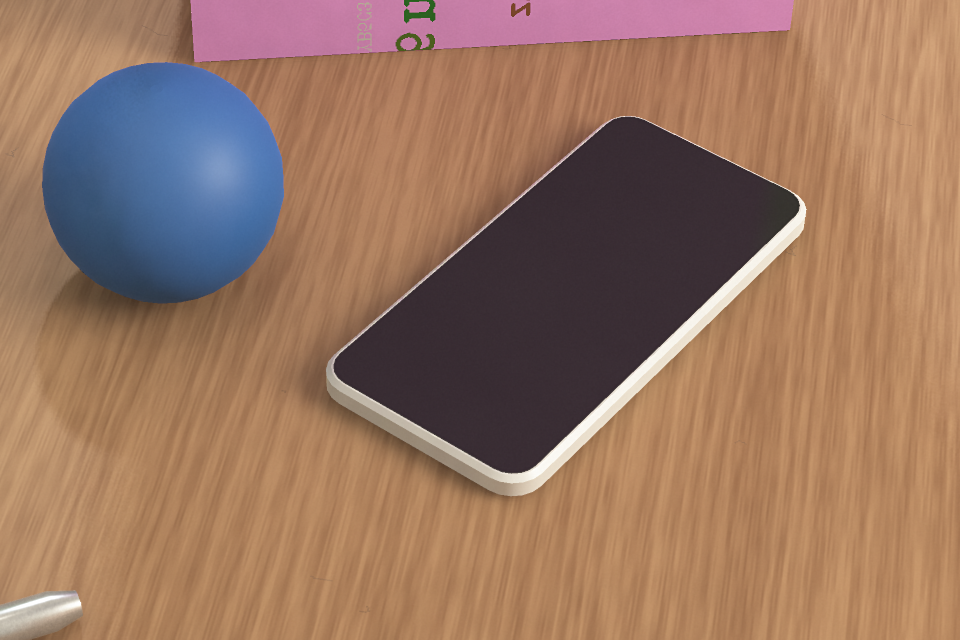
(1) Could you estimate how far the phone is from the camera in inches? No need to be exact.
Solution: 30
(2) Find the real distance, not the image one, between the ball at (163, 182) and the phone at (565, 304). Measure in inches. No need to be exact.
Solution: 5
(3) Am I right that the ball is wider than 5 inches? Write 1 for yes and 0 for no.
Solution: 0
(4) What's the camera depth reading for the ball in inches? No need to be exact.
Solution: 28
